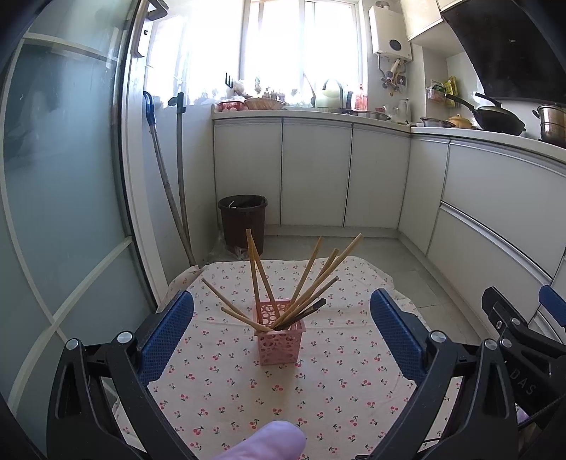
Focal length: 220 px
> Roughly how far is the small pink perforated holder seen at (282, 335) from the cherry-print cloth seen at (230, 381) in the actual scene, in inches?
A straight line from the small pink perforated holder seen at (282, 335) to the cherry-print cloth seen at (230, 381) would be 5 inches long.
> Compute the norm of the vector from pixel (317, 218) to the white cabinets seen at (314, 173). I need it in inches.
The distance separating pixel (317, 218) and the white cabinets seen at (314, 173) is roughly 11 inches.
> I wonder if pixel (459, 239) is further away from the camera than the white cabinets seen at (314, 173).
no
> Of the cherry-print cloth seen at (230, 381) and the dark waste bin seen at (242, 222), which is a longer way from the camera?
Checking the cherry-print cloth seen at (230, 381) against the dark waste bin seen at (242, 222), the farther from the camera turns out to be the dark waste bin.
